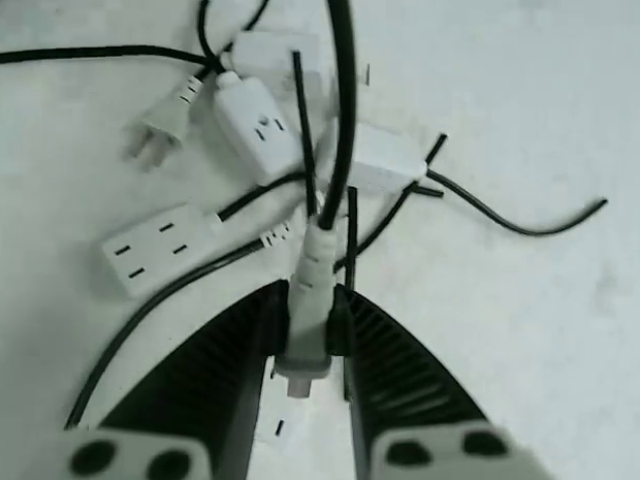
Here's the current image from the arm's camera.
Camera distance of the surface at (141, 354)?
approximately 22.8 cm
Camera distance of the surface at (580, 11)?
approximately 31.7 cm
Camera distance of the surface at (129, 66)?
approximately 26.0 cm
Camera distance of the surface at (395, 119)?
approximately 27.5 cm
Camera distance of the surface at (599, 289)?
approximately 27.5 cm
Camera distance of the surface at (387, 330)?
approximately 11.2 cm
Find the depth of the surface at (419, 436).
approximately 7.9 cm
